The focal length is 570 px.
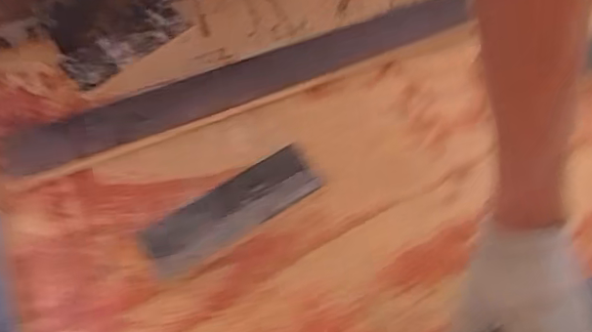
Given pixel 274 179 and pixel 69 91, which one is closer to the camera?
pixel 274 179

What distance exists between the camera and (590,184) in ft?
1.950

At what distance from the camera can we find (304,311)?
0.528 m

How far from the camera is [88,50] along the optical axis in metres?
0.669

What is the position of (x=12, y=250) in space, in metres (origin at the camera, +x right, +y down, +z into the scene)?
(-0.271, 0.081, 0.548)

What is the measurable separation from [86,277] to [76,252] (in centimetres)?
2.9

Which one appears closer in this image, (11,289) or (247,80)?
(11,289)

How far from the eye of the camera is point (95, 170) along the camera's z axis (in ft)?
1.953

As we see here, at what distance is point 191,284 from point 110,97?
240 millimetres

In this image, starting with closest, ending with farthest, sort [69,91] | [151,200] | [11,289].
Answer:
[11,289] < [151,200] < [69,91]

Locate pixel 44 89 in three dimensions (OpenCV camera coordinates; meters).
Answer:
(-0.287, -0.087, 0.653)

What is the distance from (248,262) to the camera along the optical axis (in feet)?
1.822

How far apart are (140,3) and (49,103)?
16.2 cm

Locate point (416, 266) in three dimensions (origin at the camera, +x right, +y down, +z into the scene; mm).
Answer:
(113, 94, 536)

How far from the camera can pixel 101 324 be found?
1.715 ft

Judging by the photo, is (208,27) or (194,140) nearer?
(194,140)

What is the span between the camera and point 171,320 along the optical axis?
0.526 m

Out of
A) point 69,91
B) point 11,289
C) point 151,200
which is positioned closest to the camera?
point 11,289

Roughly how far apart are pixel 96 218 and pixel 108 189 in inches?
1.26

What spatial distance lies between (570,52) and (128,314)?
1.391ft

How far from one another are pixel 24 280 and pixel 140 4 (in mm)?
346

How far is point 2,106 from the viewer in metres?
0.638

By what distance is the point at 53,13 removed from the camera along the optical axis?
2.125 ft
